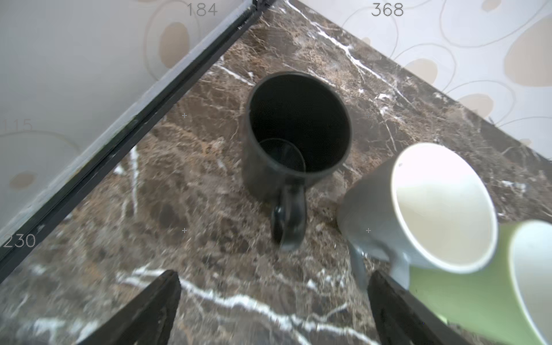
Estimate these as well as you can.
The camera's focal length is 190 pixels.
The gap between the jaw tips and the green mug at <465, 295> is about 154 mm.
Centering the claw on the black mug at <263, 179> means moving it 7 mm to the left and 16 mm up.
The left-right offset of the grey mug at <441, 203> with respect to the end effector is 137 mm to the right.
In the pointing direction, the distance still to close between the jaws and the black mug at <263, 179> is 72 mm.
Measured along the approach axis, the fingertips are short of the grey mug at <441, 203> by 65 mm.
